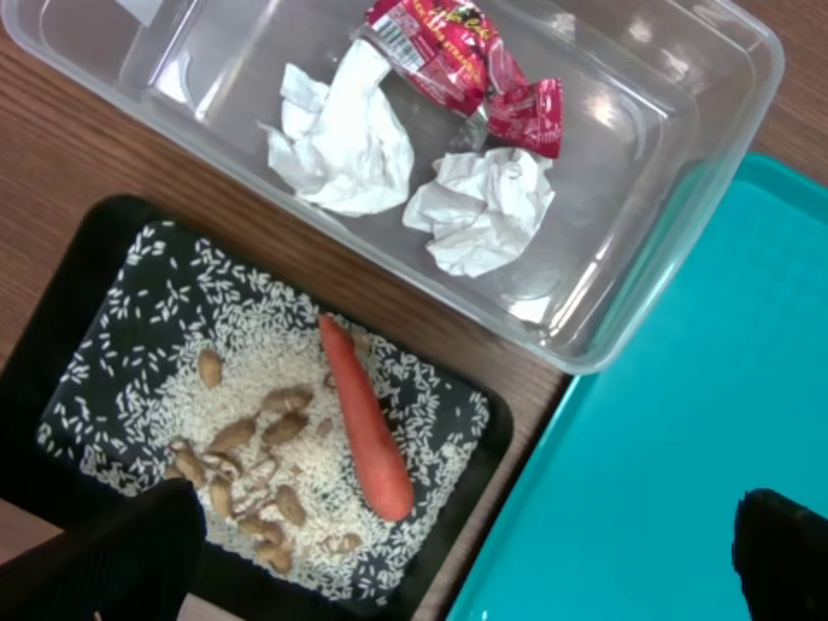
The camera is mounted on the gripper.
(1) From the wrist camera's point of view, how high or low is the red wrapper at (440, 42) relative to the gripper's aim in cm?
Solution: Up: 7.0 cm
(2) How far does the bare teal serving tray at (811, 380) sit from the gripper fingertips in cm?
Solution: Roughly 35.4 cm
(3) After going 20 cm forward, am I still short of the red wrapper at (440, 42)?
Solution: Yes
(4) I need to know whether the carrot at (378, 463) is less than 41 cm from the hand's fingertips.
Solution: Yes
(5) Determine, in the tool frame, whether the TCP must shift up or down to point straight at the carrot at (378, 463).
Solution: Down
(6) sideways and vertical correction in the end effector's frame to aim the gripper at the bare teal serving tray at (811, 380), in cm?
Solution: Right: 22.5 cm, then down: 13.0 cm
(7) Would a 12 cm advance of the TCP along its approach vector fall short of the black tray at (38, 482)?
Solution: Yes
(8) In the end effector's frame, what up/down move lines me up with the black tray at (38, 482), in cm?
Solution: Down: 17.4 cm
